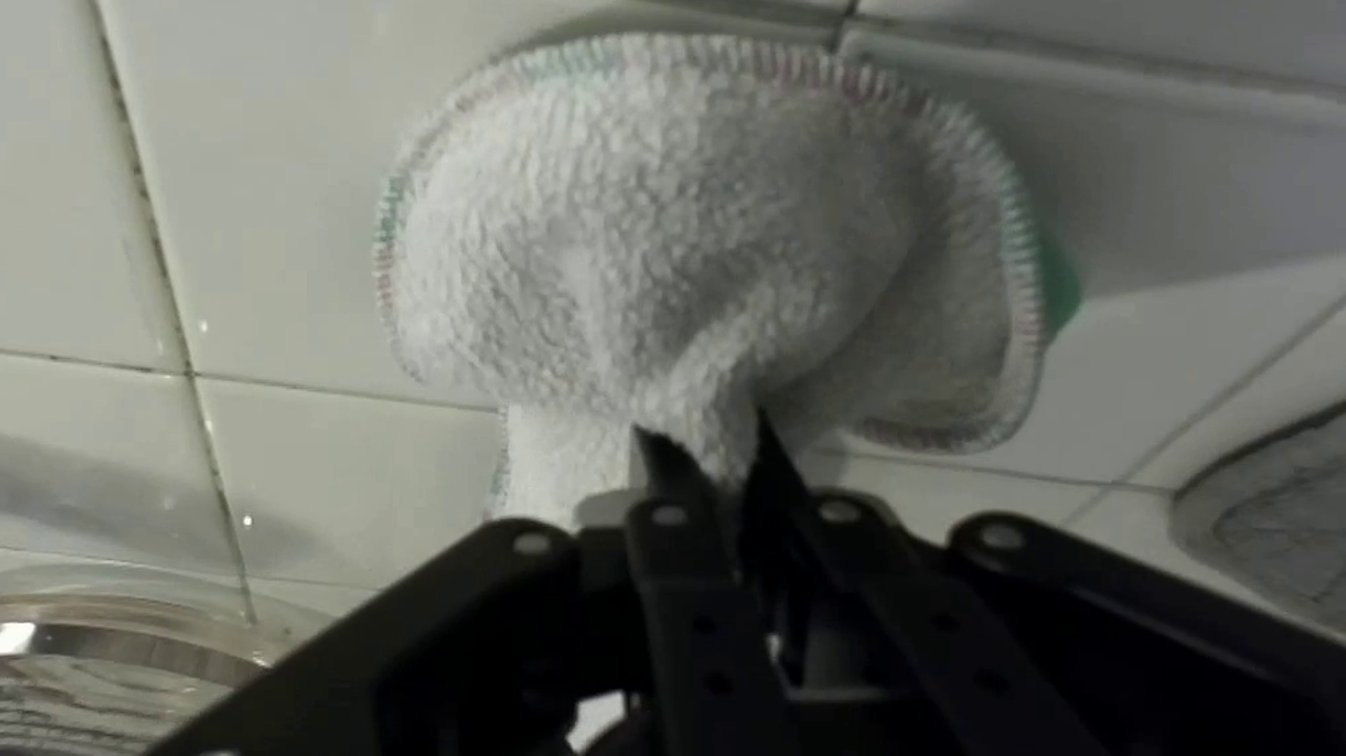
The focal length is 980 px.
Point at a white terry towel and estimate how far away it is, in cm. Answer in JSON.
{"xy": [649, 227], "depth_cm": 13.8}
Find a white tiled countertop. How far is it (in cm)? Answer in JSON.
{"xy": [306, 117], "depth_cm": 16.3}
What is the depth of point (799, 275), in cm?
13.9
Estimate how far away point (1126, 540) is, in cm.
25.4
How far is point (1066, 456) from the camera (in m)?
0.227
